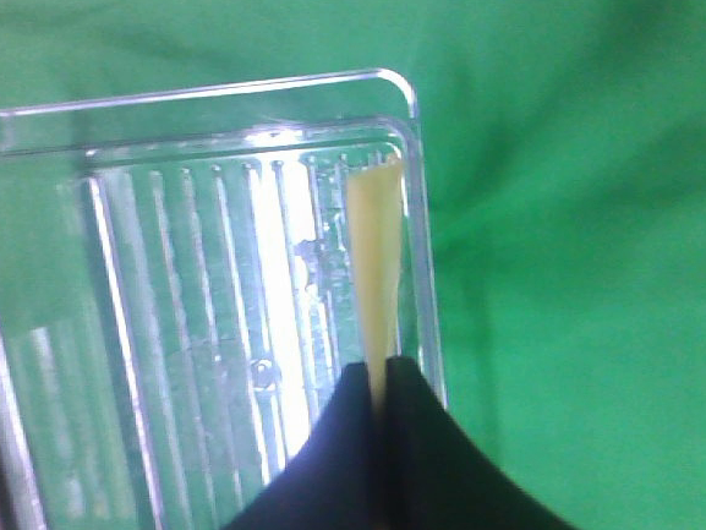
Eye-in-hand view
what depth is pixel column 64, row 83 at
about 21.4 centimetres

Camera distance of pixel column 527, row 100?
about 19.3 centimetres

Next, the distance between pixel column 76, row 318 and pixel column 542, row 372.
about 17.0 centimetres

